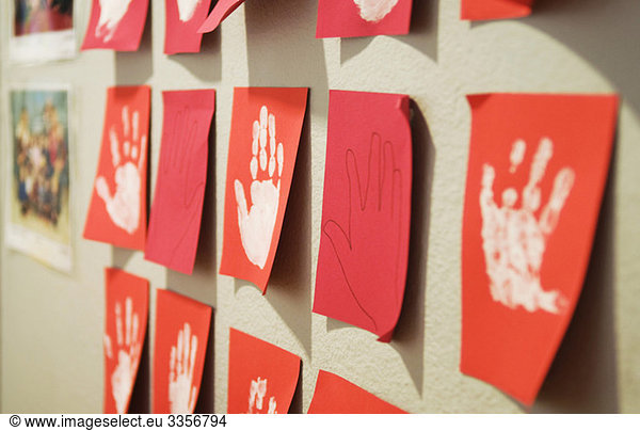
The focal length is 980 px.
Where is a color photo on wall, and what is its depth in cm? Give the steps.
Pixel: (40, 177)
Endpoints: (37, 90), (42, 260)
Span in pixels = √((42 - 37)² + (260 - 90)²) = 170 px
True span ≈ 23.9 cm
Depth = focal length · true span / span in pixels = 980 · 23.9 / 170 = 137.8 cm
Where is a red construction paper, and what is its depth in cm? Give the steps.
Pixel: (528, 228)
Endpoints: (502, 388), (552, 96)
Span in pixels = √((552 - 502)² + (388 - 96)²) = 296 px
True span ≈ 21.4 cm
Depth = focal length · true span / span in pixels = 980 · 21.4 / 296 = 70.9 cm
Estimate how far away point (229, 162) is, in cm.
96.7
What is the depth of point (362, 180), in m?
0.822
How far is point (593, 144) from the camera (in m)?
0.673
